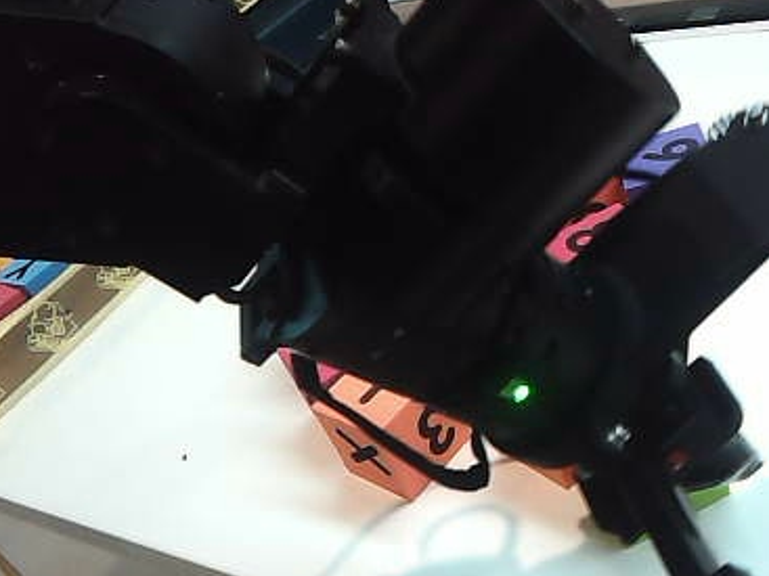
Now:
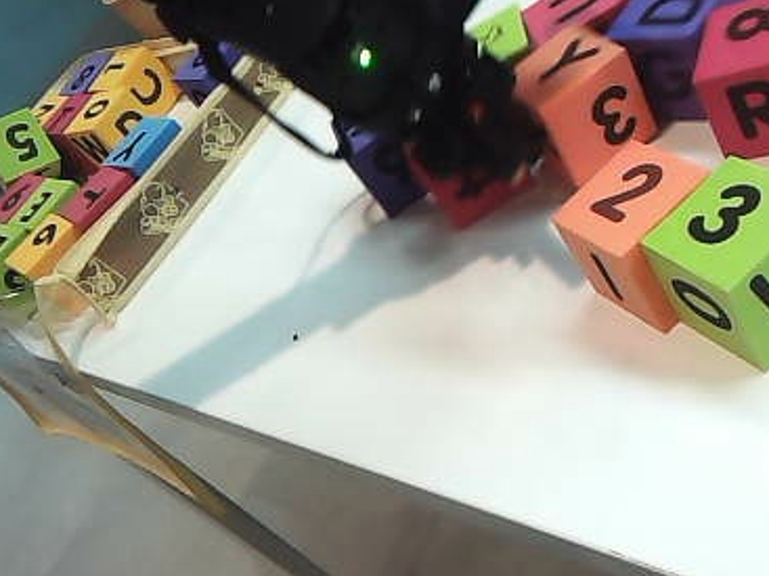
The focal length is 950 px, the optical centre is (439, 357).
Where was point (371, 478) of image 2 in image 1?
out of view
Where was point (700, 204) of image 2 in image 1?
hidden
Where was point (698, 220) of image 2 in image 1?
hidden
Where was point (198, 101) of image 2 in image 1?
hidden
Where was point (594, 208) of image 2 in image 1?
hidden
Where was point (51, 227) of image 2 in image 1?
out of view
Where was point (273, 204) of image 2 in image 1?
[164, 334]
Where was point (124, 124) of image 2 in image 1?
hidden
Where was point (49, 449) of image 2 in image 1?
out of view
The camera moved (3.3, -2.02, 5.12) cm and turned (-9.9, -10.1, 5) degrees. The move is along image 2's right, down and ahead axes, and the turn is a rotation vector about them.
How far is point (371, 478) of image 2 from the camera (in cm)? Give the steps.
In image 1: out of view, so can't triangulate
Depth by eye ≈ 45.6 cm
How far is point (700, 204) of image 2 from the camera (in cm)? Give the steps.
In image 1: hidden, so can't triangulate
Depth by eye ≈ 36.4 cm
